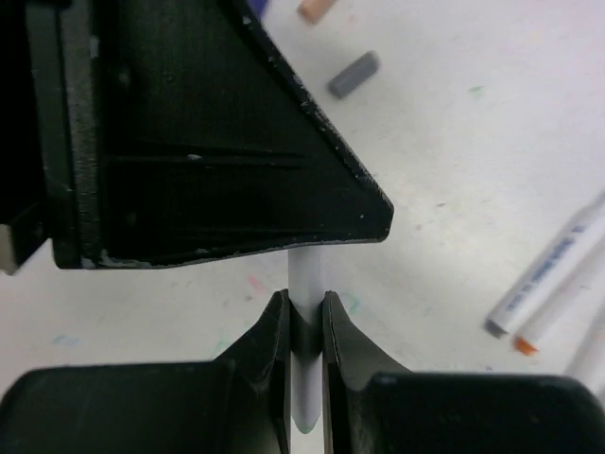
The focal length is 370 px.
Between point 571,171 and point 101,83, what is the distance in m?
0.259

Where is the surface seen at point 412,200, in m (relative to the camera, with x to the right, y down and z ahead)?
(0.064, -0.021, 0.233)

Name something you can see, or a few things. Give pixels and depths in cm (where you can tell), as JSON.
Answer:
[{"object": "grey cap", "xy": [354, 73], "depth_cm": 22.5}, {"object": "orange cap", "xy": [316, 9]}]

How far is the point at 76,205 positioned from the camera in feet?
0.229

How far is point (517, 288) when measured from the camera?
0.758ft

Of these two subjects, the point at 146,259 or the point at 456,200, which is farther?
the point at 456,200

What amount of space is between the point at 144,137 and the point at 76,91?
1.6cm

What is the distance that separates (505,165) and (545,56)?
0.070m

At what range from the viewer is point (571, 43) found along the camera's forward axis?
0.225m

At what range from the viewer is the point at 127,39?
72mm

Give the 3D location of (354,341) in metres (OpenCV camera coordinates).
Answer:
(0.011, 0.028, 0.095)

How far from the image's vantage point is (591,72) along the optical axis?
226 mm

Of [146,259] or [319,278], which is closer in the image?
[146,259]

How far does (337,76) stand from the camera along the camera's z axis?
0.223m

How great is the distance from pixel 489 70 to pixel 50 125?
24.0 centimetres

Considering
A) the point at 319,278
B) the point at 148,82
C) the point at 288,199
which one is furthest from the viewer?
the point at 319,278

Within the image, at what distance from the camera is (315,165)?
10.0 centimetres

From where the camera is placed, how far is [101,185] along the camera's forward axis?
71mm
